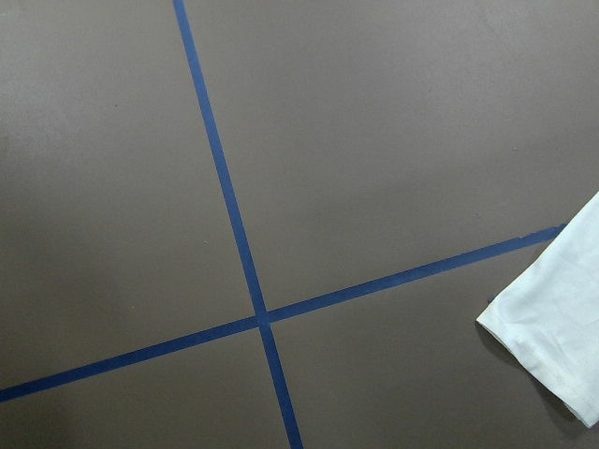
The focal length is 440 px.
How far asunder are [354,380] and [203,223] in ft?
0.61

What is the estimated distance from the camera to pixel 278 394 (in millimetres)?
358

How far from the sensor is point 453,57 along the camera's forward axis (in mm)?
407

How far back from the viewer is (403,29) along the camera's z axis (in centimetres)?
41.4

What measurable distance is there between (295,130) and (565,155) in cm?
24.2

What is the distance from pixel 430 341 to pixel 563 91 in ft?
0.85

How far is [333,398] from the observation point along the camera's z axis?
1.169 feet

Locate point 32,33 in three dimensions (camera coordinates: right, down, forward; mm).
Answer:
(-265, -192, 428)

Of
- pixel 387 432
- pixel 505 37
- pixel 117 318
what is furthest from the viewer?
pixel 505 37

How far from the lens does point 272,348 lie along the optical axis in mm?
365

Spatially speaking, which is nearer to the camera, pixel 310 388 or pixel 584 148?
pixel 310 388

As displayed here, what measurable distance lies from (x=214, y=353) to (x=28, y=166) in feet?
0.81

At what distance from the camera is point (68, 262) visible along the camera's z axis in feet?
1.26

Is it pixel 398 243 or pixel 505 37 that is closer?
pixel 398 243

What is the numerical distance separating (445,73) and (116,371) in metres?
0.40

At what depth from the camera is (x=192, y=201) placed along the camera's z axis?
39.1cm

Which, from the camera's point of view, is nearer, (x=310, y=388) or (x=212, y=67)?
(x=310, y=388)

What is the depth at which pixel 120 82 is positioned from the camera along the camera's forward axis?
1.361ft

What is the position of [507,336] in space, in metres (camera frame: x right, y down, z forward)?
(0.169, 0.089, 0.354)

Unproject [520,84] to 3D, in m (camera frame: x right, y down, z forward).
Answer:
(0.203, -0.131, 0.400)

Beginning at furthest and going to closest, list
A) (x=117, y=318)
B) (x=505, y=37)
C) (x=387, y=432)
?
(x=505, y=37), (x=117, y=318), (x=387, y=432)

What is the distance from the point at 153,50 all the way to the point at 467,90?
30.0 centimetres

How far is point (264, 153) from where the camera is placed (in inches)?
15.63
